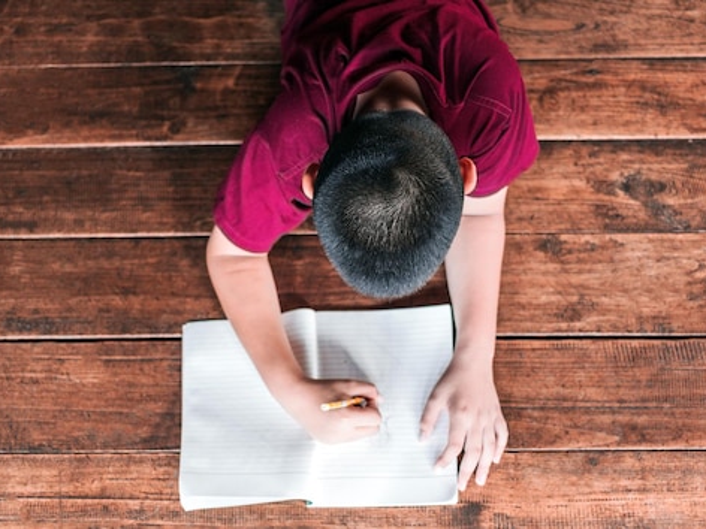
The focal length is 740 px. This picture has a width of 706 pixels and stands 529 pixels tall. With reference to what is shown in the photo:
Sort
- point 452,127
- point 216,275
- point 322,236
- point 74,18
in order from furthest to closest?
point 74,18 > point 216,275 > point 452,127 > point 322,236

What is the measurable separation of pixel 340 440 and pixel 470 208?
0.99 feet

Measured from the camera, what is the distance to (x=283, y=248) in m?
0.93

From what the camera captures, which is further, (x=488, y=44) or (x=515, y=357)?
(x=515, y=357)

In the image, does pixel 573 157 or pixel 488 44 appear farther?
pixel 573 157

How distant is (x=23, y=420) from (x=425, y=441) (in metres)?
0.48

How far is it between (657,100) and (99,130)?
2.44 feet

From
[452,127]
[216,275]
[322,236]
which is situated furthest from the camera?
[216,275]

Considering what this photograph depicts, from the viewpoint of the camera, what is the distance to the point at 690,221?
0.93 meters

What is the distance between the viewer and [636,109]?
3.20ft

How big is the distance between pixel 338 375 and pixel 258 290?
0.46ft

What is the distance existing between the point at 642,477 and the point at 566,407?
4.6 inches

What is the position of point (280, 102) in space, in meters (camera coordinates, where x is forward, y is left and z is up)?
(0.74, 0.07, 0.16)

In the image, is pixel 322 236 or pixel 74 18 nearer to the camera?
pixel 322 236

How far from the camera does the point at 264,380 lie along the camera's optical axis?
2.75ft

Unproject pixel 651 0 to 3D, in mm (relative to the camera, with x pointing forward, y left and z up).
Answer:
(1018, -412, 364)

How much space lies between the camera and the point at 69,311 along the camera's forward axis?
926 mm

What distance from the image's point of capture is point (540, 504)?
855mm

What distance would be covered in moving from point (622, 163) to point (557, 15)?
0.23 m

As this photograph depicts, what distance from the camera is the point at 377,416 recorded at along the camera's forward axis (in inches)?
32.0

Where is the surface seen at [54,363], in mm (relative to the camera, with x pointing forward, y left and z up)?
(910, 368, -123)

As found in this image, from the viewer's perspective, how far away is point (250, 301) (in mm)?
837

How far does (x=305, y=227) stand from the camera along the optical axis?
935 millimetres
